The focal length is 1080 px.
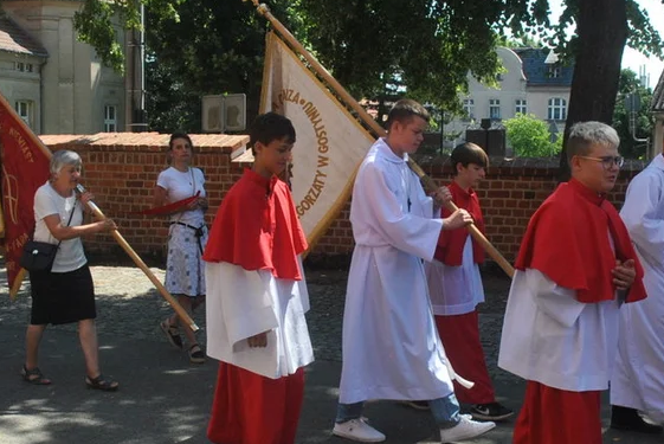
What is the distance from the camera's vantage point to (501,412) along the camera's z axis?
7.01 m

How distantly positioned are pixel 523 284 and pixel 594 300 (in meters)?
0.36

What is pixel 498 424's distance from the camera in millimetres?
6896

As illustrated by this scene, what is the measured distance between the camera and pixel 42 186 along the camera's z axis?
7.75 metres

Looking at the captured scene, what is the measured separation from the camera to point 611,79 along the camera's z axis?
498 inches

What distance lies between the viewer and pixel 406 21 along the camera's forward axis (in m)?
15.3

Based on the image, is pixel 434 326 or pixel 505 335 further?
pixel 434 326

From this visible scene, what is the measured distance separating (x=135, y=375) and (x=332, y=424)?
6.45 ft

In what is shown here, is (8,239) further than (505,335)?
Yes

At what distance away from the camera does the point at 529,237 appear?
484 centimetres

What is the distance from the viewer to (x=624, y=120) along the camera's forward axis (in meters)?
49.6

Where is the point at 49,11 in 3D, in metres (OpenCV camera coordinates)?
(-11.41, -8.48, 44.44)

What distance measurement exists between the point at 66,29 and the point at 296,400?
41.4 m

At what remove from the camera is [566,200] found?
4675mm

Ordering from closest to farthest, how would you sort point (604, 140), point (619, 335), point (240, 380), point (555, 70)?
1. point (604, 140)
2. point (240, 380)
3. point (619, 335)
4. point (555, 70)

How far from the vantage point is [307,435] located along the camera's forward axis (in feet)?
21.6

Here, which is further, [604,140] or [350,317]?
[350,317]

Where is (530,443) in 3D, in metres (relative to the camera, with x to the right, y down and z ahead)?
(0.90, 1.00, 4.81)

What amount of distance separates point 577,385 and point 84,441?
126 inches

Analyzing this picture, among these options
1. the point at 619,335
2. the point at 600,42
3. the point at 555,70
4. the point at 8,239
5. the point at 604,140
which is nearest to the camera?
the point at 604,140

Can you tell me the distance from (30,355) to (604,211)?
4700 mm

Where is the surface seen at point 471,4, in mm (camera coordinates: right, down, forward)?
(1911, -2968, 14869)

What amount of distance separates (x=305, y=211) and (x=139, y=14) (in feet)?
43.0
